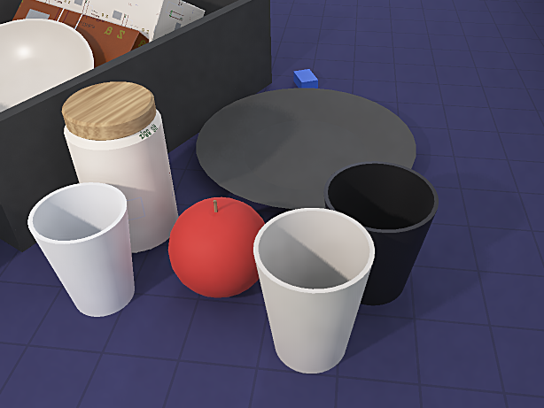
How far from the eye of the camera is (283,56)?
2.554 ft

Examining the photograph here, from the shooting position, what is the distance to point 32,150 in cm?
44.9

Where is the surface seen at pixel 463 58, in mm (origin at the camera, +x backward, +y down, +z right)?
(-763, -209, 277)

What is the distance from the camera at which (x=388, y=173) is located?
419mm

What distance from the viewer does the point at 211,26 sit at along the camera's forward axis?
57.5 centimetres

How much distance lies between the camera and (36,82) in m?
0.569

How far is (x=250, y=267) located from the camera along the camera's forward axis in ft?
1.304

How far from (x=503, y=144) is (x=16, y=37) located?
0.537 m

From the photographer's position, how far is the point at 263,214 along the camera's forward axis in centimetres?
51.0

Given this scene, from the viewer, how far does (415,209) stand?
413 millimetres

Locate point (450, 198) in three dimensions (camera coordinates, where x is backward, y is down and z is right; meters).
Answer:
(-0.521, -0.005, 0.175)

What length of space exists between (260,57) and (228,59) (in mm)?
67

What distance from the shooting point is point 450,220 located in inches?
19.55

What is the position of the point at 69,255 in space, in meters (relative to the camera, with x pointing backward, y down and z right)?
(-0.367, 0.034, -0.135)
